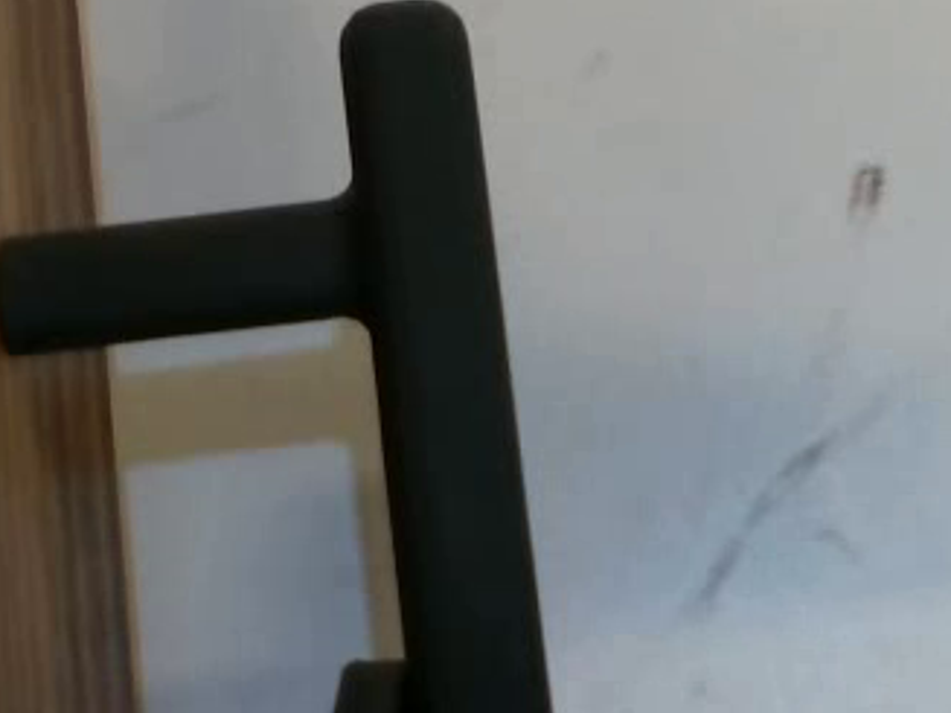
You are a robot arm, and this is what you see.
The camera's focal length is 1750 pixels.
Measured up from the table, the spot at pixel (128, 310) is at 0.075 meters.
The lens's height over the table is 0.257 meters.
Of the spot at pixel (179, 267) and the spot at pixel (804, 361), the spot at pixel (179, 267) is higher.
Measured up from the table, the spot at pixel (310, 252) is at 0.077 meters.
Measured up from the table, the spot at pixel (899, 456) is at 0.000 meters.
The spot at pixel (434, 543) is 0.085 meters above the table.
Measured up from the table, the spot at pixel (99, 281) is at 0.075 meters.
